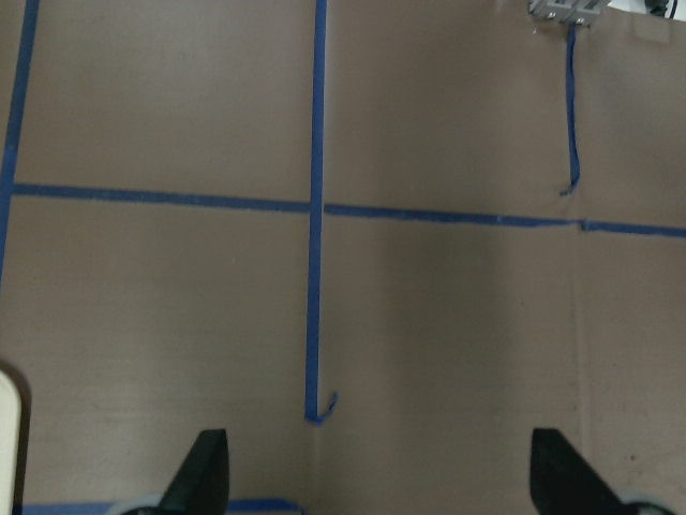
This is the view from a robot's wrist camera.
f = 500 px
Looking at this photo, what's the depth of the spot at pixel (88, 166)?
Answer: 0.395 m.
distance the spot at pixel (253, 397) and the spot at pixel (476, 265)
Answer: 0.220 m.
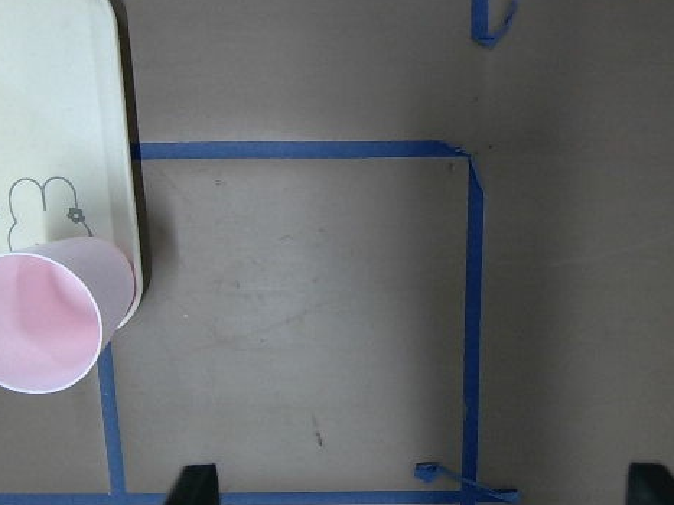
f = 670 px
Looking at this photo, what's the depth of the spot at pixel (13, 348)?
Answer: 0.385 m.
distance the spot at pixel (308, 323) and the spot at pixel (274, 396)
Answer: 0.056 m.
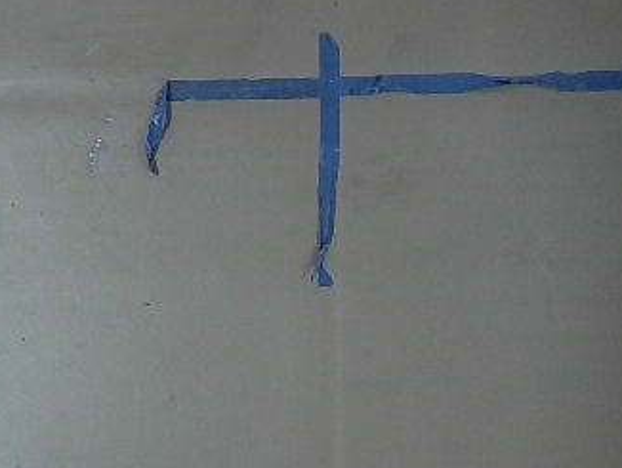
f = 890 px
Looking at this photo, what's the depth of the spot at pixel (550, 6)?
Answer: 0.452 m.
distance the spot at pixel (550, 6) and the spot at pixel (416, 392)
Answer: 0.207 m.
